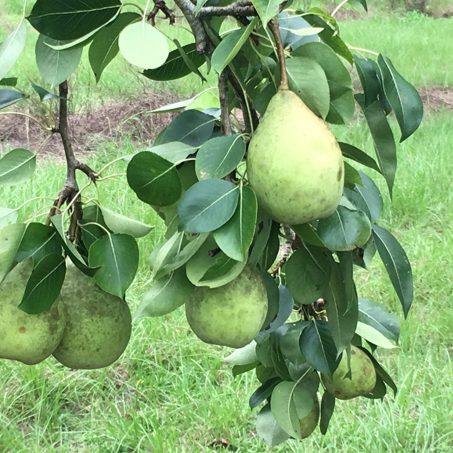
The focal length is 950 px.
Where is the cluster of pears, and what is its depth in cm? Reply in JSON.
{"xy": [57, 326], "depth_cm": 75.8}
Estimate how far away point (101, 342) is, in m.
0.775
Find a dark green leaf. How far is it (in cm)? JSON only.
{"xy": [395, 265], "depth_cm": 84.9}
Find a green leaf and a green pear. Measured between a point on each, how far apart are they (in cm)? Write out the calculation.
Green leaf: pixel (383, 142), depth: about 80.0 cm
Green pear: pixel (294, 162), depth: about 65.3 cm
Offset in the image plane: about 10.0 cm
Depth offset = 80.0 - 65.3 = 14.7 cm
Distance = sqrt(offset in the image plane^2 + depth offset^2) = sqrt(10.0^2 + 14.7^2) = 17.8 cm
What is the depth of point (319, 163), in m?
0.654
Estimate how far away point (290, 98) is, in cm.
67.2
